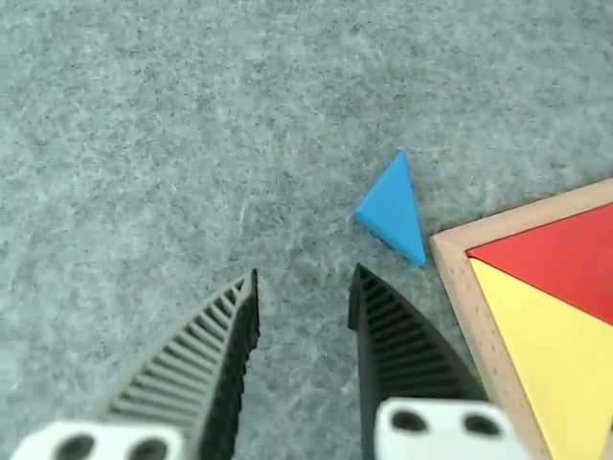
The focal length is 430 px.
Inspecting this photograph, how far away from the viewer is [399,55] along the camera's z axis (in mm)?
192

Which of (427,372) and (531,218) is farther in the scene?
(531,218)

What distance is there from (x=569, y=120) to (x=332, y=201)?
115mm

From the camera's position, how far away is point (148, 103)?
6.82 inches

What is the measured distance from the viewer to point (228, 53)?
0.184 m

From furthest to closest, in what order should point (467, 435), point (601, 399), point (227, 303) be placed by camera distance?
point (601, 399) → point (227, 303) → point (467, 435)

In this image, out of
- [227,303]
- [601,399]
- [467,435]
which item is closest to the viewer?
[467,435]

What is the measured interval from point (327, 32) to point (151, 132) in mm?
88

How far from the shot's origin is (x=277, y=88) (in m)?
0.181

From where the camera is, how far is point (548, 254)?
0.542ft

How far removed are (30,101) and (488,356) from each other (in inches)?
7.76

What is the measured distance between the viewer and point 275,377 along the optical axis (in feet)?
0.495

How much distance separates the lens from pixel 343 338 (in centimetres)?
15.7

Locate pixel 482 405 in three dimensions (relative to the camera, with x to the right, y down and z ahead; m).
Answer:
(0.033, 0.032, 0.077)

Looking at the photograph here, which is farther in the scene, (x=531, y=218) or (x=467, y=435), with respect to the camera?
(x=531, y=218)

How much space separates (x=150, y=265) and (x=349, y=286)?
0.072m

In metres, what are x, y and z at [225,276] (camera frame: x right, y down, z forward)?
(-0.026, 0.018, 0.157)

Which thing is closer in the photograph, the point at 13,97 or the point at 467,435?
the point at 467,435

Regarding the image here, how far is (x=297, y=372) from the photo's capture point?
0.152m

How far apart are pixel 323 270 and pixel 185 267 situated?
5.0cm

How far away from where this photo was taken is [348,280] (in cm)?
16.3

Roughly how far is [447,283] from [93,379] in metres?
0.129

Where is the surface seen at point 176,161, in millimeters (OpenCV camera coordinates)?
(-46, -25, 166)
